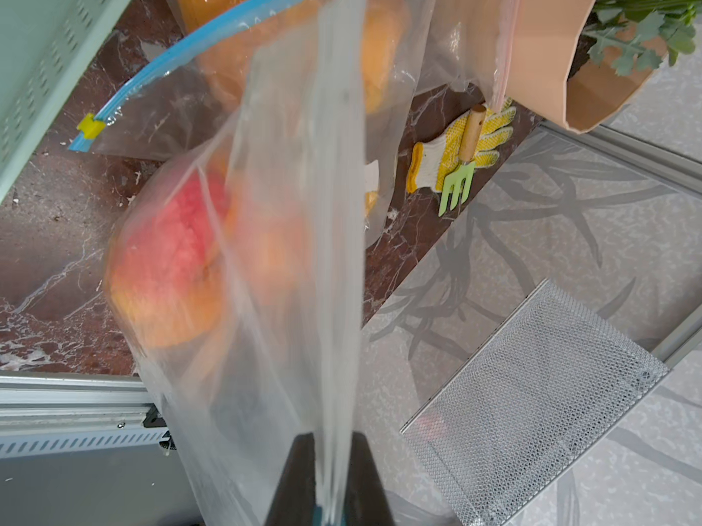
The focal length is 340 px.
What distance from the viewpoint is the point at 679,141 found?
0.56 meters

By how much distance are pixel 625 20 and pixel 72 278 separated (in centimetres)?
57.3

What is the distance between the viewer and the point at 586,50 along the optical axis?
0.36m

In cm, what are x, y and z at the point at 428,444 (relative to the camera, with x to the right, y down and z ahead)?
(13.9, 30.9, 62.9)

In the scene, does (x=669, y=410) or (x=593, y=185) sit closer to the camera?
(x=669, y=410)

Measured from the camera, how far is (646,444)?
1.745 ft

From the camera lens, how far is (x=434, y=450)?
25.20 inches

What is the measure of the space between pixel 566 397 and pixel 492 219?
0.34 m

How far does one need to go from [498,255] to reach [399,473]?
1.496 feet

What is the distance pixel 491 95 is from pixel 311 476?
33.5cm

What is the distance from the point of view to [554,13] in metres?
0.26

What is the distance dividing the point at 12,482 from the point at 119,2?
559mm

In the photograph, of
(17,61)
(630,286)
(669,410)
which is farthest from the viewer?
(630,286)

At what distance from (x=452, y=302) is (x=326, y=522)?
68.8 centimetres

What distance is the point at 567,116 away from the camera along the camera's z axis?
0.36 m

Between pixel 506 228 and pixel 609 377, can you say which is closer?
pixel 609 377

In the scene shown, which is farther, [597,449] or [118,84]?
[597,449]

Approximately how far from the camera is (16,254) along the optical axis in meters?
0.28

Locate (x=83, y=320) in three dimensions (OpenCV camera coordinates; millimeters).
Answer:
(-289, 58, 347)

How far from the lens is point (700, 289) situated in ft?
1.80

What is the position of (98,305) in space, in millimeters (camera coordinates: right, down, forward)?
(-273, 43, 348)

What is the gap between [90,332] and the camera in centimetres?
36.0

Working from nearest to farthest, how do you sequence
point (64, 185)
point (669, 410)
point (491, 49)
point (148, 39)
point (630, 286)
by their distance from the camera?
point (148, 39) < point (64, 185) < point (491, 49) < point (669, 410) < point (630, 286)
